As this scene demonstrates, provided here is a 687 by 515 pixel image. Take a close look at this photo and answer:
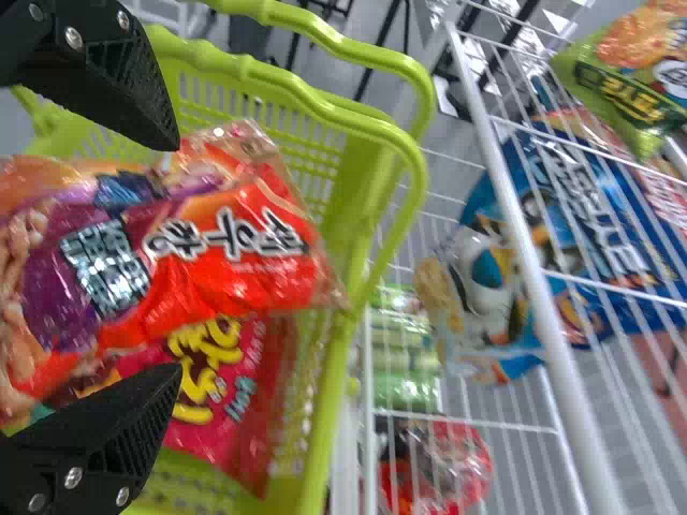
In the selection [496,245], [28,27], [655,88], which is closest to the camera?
[28,27]

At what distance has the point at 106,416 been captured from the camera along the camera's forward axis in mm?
116

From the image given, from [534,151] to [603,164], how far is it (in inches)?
2.84

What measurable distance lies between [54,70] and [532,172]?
0.456 m

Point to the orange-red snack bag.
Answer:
(258,263)

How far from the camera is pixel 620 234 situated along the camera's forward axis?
1.289ft

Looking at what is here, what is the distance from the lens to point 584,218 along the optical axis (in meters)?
0.414

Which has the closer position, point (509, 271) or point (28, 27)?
point (28, 27)

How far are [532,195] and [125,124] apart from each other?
42.5cm

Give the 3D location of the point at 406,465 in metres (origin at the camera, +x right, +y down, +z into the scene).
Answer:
(0.080, 0.290, 0.580)

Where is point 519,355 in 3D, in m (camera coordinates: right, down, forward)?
(0.183, 0.108, 0.452)

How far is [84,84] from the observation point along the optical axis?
108 millimetres

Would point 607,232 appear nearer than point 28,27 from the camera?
No

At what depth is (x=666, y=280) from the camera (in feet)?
1.202

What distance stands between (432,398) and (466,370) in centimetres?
25.8

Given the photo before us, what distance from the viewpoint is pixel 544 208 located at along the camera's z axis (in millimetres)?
445

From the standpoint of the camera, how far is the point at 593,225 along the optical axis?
0.407 metres

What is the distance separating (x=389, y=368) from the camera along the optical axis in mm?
743
